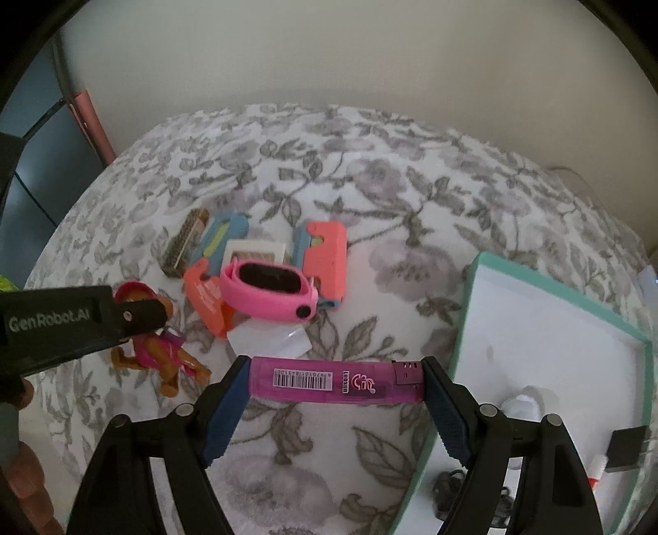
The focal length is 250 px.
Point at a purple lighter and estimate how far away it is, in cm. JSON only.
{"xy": [279, 380], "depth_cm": 9.8}
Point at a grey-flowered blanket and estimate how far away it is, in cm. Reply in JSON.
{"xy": [421, 197], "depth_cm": 23.4}
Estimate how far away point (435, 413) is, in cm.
8.4
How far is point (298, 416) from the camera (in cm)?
15.0
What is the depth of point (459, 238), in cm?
20.7
